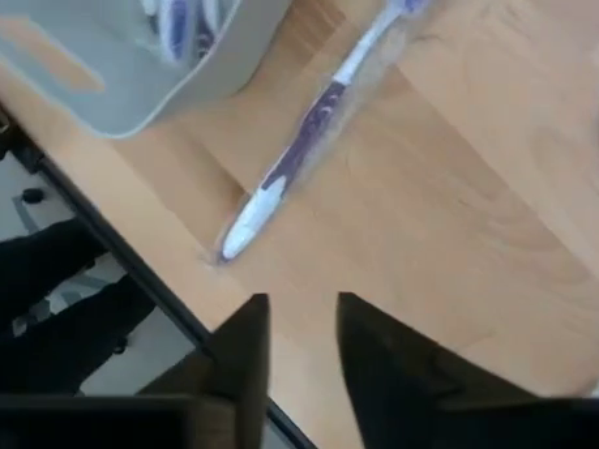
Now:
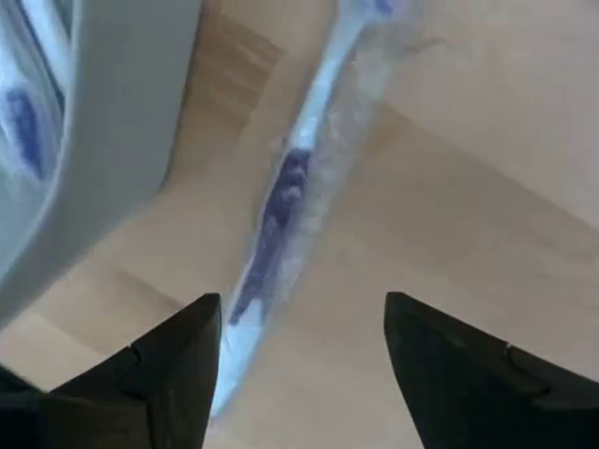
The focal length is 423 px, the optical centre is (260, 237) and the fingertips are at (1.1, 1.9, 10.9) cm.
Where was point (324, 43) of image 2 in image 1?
[372, 20]
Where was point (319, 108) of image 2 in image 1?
[358, 59]
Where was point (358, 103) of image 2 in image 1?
[380, 63]
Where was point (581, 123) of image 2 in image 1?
[507, 109]
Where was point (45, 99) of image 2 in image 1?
[193, 6]
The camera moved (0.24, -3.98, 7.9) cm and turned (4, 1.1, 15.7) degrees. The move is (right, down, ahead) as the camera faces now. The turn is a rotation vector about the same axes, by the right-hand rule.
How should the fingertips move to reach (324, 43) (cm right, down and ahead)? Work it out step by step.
Match in image 1: (372, 20)
Lens distortion: small
Without the rotation = (372, 20) rotated by (-4, -1.1, -15.7) degrees = (303, 36)
Shift in x = 303 − 324 = -21 px
Pixels from centre = 303 − 260 = 43 px
Depth = (focal length × move right − pixels from centre × move ahead) ÷ shift = (423 × 0.24 − 43 × 7.9) ÷ (-21) = (101.52 − 339.7) ÷ (-21) = -238.18 ÷ (-21) = 11.3 cm
Right of the camera = (x − centre x) × depth ÷ focal length = (324 − 260) × 11.3 ÷ 423 = 1.7 cm
Down from the camera = (y − centre y) × depth ÷ focal length = (43 − 237) × 11.3 ÷ 423 = -5.2 cm
Offset = (right, down, depth) − fingertips = (1.7, -5.2, 11.3) − (1.1, 1.9, 10.9) = (0.6, -7.1, 0.4) cm
Would closing now pinch that exact spot? no
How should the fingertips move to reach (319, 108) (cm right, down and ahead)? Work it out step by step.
Match in image 1: (358, 59)
Lens distortion: small
Without the rotation = (358, 59) rotated by (-4, -1.1, -15.7) degrees = (301, 75)
Shift in y = 75 − 108 = -33 px
Pixels from centre = 75 − 237 = -162 px
Depth = (focal length × move down − pixels from centre × move ahead) ÷ shift = (423 × (-3.98) − (-162) × 7.9) ÷ (-33) = (-1683.54 − (-1279.8)) ÷ (-33) = -403.74 ÷ (-33) = 12.2 cm
Right of the camera = (x − centre x) × depth ÷ focal length = (319 − 260) × 12.2 ÷ 423 = 1.7 cm
Down from the camera = (y − centre y) × depth ÷ focal length = (108 − 237) × 12.2 ÷ 423 = -3.7 cm
Offset = (right, down, depth) − fingertips = (1.7, -3.7, 12.2) − (1.1, 1.9, 10.9) = (0.6, -5.6, 1.3) cm
Would closing now pinch that exact spot? no
